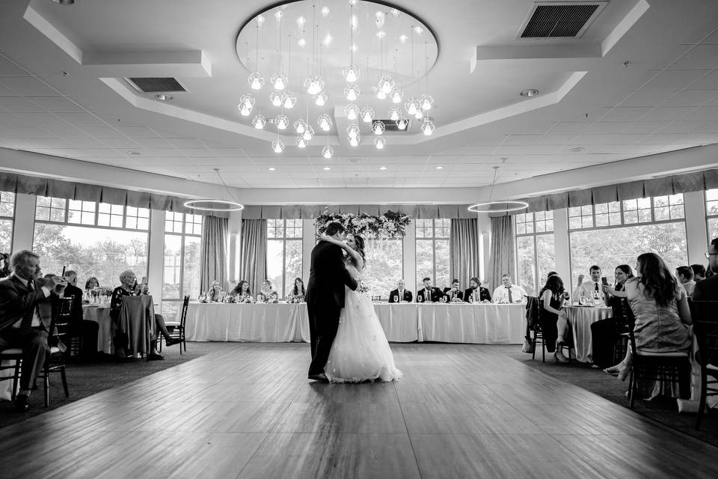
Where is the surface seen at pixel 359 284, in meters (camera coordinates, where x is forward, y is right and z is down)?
(5.66, 0.00, 0.56)

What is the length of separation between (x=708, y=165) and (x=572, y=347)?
5.19m

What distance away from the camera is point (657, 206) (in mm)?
10047

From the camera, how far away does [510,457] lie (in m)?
2.65

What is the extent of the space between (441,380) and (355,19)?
159 inches

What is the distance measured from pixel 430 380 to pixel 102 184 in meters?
9.10

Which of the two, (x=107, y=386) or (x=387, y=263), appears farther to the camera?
(x=387, y=263)

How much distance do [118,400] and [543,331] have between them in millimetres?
5640

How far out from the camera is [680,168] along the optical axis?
9000 mm

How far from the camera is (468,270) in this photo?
42.6 ft

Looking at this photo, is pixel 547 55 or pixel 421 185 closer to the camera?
pixel 547 55

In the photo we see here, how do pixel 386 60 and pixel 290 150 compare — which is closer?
pixel 386 60

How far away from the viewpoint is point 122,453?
2.73 m

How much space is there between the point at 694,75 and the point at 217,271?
1125cm

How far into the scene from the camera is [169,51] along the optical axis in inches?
212

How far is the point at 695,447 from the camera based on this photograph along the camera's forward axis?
292 centimetres

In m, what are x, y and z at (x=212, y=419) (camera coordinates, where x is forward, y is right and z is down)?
(3.47, -1.13, 1.39)

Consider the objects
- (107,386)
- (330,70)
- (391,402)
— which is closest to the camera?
(391,402)

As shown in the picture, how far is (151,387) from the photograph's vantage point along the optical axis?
189 inches

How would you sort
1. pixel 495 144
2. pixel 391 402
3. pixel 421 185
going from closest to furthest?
pixel 391 402, pixel 495 144, pixel 421 185

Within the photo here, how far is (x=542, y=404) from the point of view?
13.2 ft

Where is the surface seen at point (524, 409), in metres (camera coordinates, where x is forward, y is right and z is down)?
(3.82, 1.40, 1.44)

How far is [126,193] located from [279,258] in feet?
14.6
